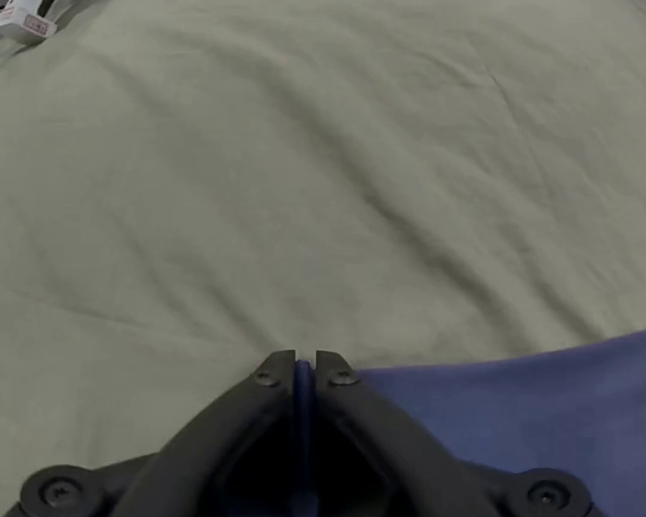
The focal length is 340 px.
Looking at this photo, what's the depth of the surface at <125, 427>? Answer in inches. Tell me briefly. I'd estimate 4.1 inches.
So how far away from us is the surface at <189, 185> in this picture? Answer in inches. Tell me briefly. Close to 5.9 inches.
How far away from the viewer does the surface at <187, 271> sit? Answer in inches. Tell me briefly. Approximately 5.2 inches.
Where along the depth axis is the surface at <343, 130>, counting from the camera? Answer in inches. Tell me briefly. Looks like 6.5 inches.
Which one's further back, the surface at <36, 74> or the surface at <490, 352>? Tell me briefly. Farther: the surface at <36, 74>
